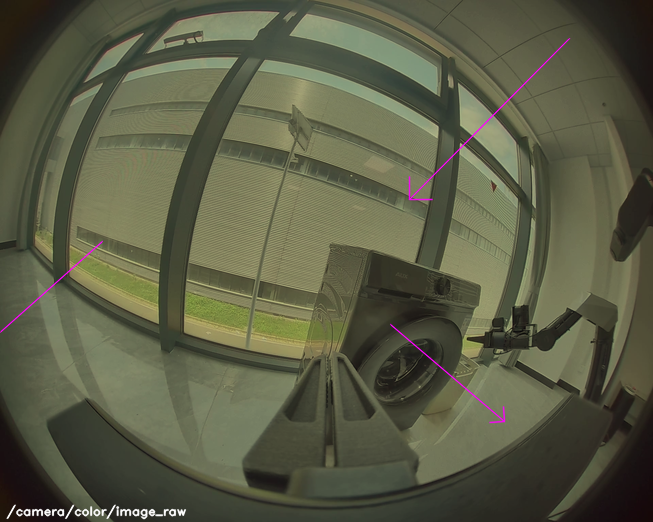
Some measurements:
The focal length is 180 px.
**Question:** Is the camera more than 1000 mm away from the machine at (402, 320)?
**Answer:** No.

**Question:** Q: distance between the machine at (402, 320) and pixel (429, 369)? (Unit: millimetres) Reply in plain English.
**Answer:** Estimated: 353 mm.

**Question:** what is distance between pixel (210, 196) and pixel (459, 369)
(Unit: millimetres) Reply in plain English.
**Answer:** Around 1939 mm, point to point.

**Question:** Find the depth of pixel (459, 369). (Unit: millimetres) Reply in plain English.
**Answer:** I'd estimate 926 mm.

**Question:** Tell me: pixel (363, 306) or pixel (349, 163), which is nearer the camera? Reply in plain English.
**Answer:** Should be pixel (363, 306).

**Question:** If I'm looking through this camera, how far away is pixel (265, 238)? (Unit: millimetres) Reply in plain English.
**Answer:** Pixel (265, 238) sits about 958 mm away.

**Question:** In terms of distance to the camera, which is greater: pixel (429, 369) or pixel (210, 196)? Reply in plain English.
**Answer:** Looks like pixel (210, 196).

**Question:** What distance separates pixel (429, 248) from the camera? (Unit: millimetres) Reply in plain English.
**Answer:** 1065 mm.

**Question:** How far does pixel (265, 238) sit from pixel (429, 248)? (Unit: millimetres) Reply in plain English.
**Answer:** 1025 mm

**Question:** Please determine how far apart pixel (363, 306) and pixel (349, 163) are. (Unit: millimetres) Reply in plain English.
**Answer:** 882 mm

